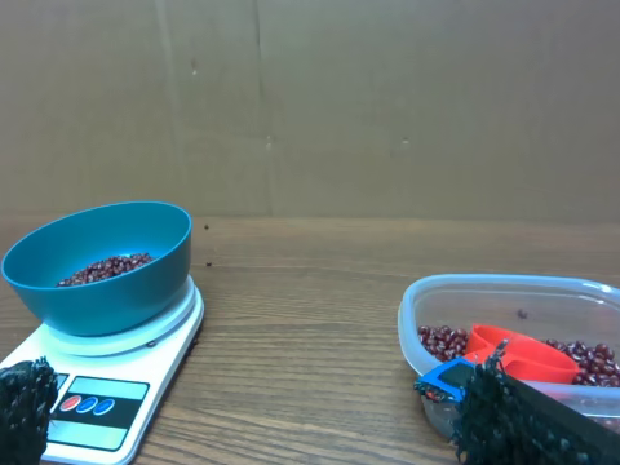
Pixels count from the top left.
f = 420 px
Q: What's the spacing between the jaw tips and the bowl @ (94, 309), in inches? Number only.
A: 10.4
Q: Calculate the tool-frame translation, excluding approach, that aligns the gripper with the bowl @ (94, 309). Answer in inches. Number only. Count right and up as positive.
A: [-5.1, -4.7]
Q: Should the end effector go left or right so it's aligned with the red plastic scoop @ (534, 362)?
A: right
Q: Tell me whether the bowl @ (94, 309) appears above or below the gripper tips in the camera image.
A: above
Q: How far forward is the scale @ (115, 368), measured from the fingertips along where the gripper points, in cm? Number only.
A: 19.0
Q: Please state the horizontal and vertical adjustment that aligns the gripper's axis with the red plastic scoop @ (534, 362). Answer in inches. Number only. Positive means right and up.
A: [7.0, -4.7]
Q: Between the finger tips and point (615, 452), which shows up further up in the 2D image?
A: the finger tips
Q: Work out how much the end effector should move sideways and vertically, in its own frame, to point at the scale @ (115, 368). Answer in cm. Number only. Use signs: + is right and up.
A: [-12.1, -17.3]
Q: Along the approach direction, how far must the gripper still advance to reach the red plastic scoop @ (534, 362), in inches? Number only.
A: 5.5
